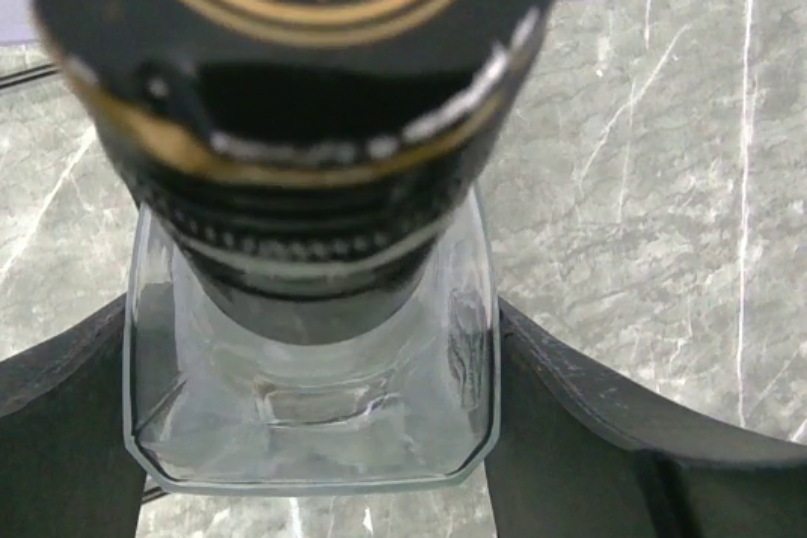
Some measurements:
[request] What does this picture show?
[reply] A clear, squarish bottle with a black and gold cap is seen from above between two dark gripper fingers, over a grey marble-patterned surface.
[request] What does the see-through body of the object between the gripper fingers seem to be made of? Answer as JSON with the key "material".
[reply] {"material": "clear glass or plastic"}
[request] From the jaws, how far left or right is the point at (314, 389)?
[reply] 0.001m left
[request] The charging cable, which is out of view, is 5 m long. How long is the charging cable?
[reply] The charging cable is 5 m long.
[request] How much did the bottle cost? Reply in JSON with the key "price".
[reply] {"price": "can't tell from the photo"}
